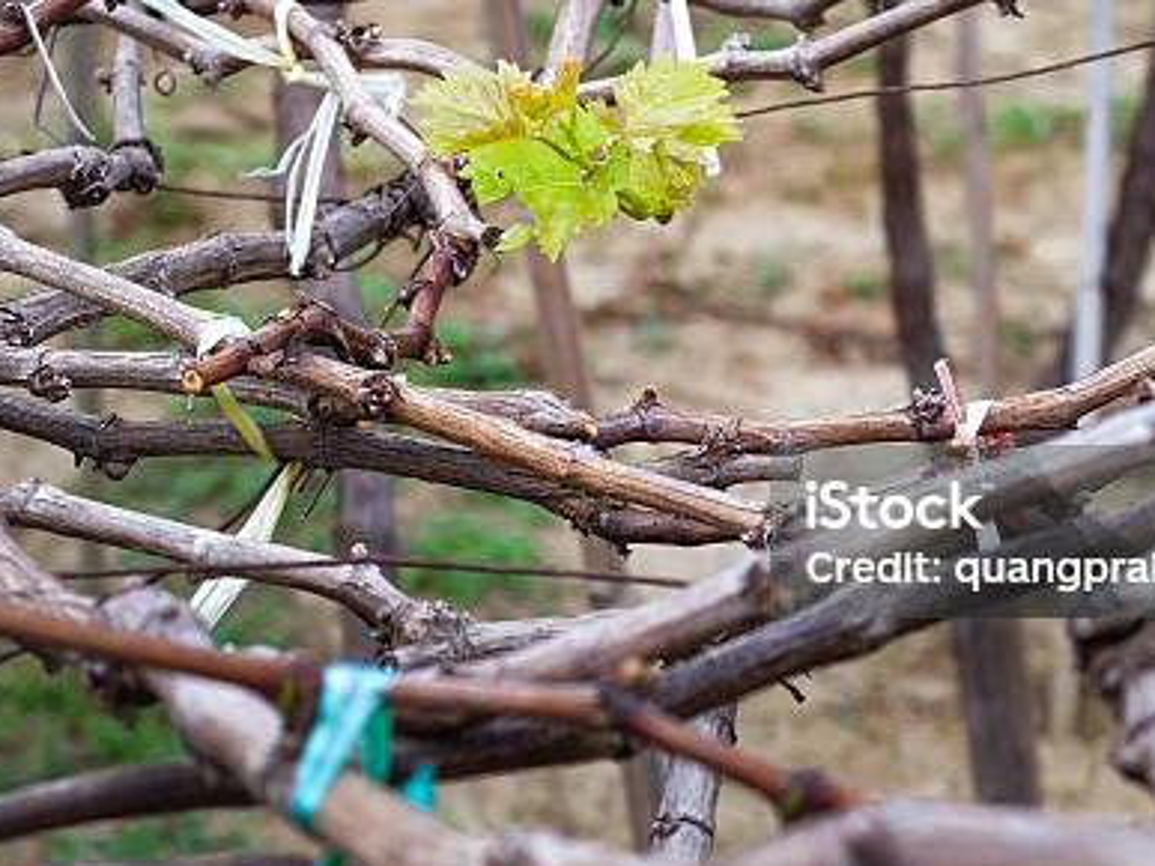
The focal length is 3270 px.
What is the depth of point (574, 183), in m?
1.03
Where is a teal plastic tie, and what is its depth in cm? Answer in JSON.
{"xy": [332, 751], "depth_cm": 79.6}
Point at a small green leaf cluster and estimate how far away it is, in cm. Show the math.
Position in the image: (580, 141)
Endpoints: (428, 141), (738, 138)
Apparent size = sqrt((738 - 428)^2 + (141 - 138)^2) = 310 px
Actual size ≈ 9.8 cm
Depth = focal length * actual size / apparent size = 3270 * 9.8 / 310 = 103.4 cm
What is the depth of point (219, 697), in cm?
82.1
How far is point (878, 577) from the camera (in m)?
0.88
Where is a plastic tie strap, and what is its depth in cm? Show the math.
Position in the image: (258, 446)
Endpoints: (216, 628), (234, 318)
Apparent size = sqrt((234 - 216)^2 + (628 - 318)^2) = 311 px
Actual size ≈ 9.5 cm
Depth = focal length * actual size / apparent size = 3270 * 9.5 / 311 = 99.9 cm
